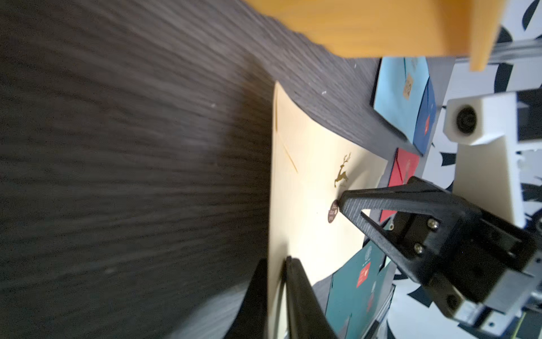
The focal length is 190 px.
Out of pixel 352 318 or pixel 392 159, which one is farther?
pixel 352 318

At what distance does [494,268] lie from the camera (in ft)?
0.36

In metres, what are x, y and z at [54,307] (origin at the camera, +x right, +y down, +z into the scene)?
(-0.056, 0.034, 0.048)

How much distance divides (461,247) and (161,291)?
177 millimetres

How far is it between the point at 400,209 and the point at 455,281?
5.3 cm

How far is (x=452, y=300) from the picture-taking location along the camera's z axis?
4.69 inches

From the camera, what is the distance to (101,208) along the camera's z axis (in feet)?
0.16

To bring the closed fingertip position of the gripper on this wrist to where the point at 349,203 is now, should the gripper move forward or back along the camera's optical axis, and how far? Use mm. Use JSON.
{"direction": "forward", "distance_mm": 48}

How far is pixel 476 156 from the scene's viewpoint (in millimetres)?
139

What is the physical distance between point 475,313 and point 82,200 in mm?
193

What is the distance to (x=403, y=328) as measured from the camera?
622 mm

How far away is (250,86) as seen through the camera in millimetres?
74

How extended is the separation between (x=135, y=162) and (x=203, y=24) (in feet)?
0.14

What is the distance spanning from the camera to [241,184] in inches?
3.24

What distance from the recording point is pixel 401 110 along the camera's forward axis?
0.785 ft

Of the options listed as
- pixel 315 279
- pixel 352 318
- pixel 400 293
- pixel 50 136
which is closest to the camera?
pixel 50 136

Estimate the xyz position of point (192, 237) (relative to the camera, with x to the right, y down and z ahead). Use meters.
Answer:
(-0.031, 0.026, 0.071)

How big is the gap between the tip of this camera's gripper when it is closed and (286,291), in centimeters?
1.8

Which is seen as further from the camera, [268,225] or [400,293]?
[400,293]

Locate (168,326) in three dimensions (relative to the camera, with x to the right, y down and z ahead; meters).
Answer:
(-0.040, 0.058, 0.072)

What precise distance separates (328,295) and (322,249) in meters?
0.07

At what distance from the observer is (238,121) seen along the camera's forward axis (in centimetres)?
7.4

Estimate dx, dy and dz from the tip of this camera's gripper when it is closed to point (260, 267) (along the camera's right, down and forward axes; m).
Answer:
(-0.006, -0.007, -0.010)

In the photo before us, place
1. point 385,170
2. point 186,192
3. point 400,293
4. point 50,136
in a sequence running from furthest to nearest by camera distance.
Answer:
point 400,293
point 385,170
point 186,192
point 50,136

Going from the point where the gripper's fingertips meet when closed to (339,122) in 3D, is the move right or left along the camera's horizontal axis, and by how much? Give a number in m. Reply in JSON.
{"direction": "right", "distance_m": 0.045}

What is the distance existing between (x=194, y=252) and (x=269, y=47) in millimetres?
80

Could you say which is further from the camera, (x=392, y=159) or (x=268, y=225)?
(x=392, y=159)
